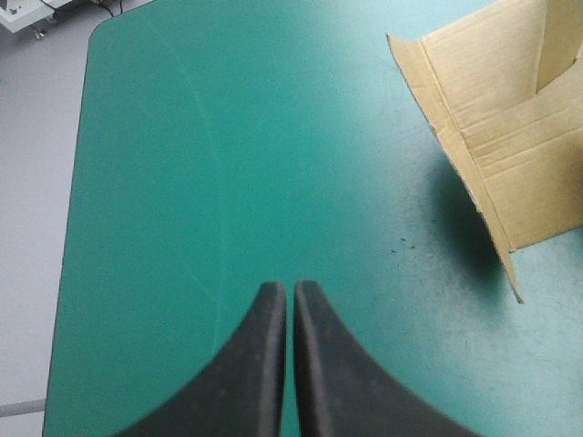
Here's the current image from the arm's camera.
distance camera to pixel x=429, y=308:
35.8 cm.
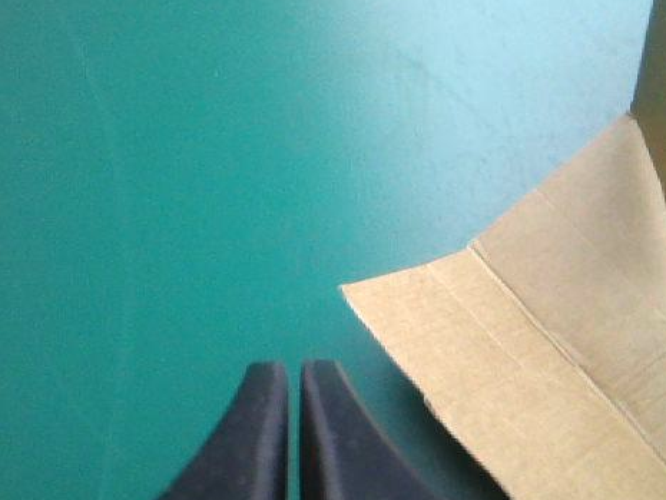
distance camera to pixel x=118, y=139:
49.1 cm.
